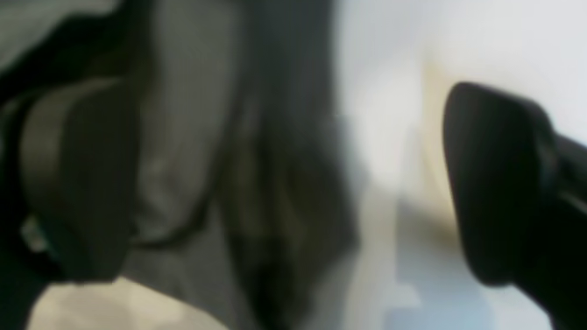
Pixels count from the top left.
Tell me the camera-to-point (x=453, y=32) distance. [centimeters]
14.6 centimetres
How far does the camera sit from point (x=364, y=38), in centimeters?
15.0 centimetres
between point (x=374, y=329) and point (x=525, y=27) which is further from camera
point (x=374, y=329)
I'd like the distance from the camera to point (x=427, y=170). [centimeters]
15.6 centimetres
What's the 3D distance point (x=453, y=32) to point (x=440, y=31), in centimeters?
0.4 centimetres
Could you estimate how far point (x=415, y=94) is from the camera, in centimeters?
15.2 centimetres
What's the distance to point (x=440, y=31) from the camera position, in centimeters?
14.6 centimetres
